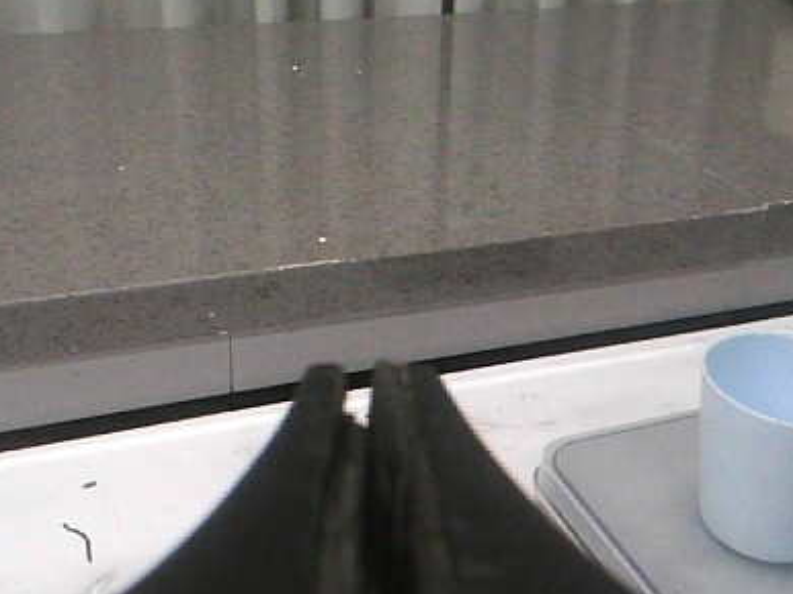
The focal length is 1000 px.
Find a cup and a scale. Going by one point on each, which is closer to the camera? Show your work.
Cup: at (785, 439), depth ≈ 41.7 cm
Scale: at (642, 502), depth ≈ 49.4 cm
Comparison: 41.7 < 49.4
Closer: cup
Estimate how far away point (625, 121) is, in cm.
86.3
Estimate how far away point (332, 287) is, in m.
0.613
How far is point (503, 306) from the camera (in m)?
0.667
